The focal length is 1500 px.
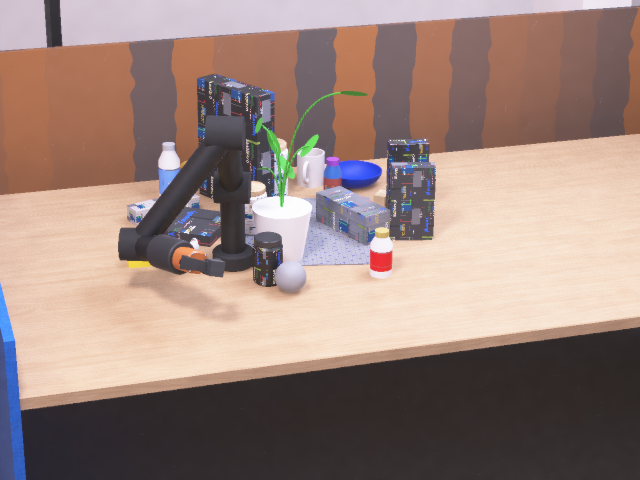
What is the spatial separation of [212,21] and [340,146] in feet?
7.17

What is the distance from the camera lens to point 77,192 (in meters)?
3.65

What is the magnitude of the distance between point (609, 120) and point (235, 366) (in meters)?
1.77

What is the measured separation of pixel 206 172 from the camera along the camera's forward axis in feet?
9.93

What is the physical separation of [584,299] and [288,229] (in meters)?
0.64

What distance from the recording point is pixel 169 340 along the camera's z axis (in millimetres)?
2931

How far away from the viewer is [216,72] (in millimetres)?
3810

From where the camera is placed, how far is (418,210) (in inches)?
132.67

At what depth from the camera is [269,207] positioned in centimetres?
325.3

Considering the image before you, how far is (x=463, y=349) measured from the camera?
295.8cm

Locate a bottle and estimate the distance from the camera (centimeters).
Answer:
(381, 254), 318.5 centimeters

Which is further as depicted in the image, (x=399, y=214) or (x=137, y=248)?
(x=399, y=214)

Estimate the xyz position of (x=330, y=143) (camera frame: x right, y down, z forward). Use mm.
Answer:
(28, -256, 3980)

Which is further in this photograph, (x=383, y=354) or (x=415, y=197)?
(x=415, y=197)

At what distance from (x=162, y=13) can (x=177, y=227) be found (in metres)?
2.81

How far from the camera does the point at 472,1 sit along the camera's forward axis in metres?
5.92

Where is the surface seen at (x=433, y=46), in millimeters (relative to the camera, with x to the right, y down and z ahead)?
(299, -510, 3959)

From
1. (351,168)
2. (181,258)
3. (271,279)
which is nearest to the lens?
(181,258)
